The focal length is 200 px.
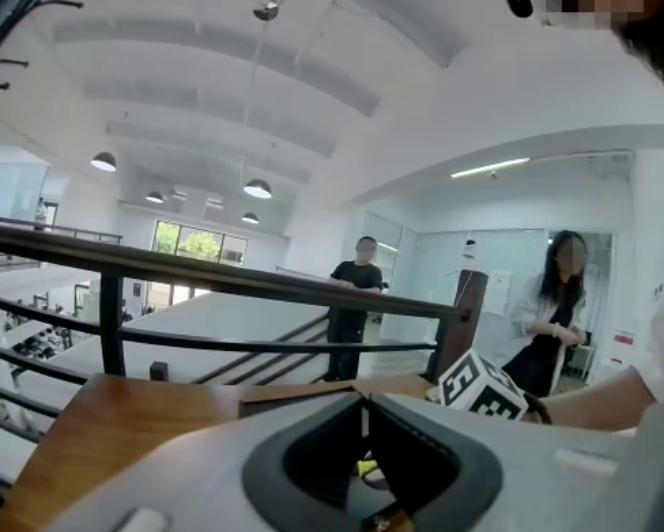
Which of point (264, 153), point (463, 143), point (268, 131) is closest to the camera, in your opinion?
point (463, 143)

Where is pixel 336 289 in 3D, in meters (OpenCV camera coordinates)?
(0.015, 0.078, 0.689)

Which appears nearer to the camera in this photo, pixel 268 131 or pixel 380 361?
pixel 380 361

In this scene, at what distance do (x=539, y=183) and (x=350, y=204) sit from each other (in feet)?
9.223

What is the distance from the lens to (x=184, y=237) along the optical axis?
4.980 meters

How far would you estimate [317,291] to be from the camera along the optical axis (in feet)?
2.130

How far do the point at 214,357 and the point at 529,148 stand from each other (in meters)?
3.085

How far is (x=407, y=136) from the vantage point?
194.1 centimetres

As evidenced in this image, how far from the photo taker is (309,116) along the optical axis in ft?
10.381

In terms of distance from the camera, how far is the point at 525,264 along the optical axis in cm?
207.2

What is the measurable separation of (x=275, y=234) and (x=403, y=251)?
363.3 centimetres

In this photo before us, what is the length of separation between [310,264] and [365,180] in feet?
7.035

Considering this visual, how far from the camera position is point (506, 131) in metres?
0.959

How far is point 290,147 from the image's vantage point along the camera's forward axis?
3.900 metres

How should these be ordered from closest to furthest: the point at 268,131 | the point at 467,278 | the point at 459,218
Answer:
the point at 467,278, the point at 459,218, the point at 268,131

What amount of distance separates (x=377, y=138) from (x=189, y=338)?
2.916 meters

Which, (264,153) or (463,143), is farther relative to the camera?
(264,153)

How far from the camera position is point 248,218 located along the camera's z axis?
5499mm

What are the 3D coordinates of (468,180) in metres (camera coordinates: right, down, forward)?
(2.263, -1.541, 2.942)

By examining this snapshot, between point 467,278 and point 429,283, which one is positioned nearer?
point 467,278

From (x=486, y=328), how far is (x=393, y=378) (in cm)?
274.5

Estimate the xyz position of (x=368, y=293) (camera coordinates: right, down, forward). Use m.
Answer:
(0.134, 0.101, 0.753)

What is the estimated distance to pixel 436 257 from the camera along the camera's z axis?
11.346 feet
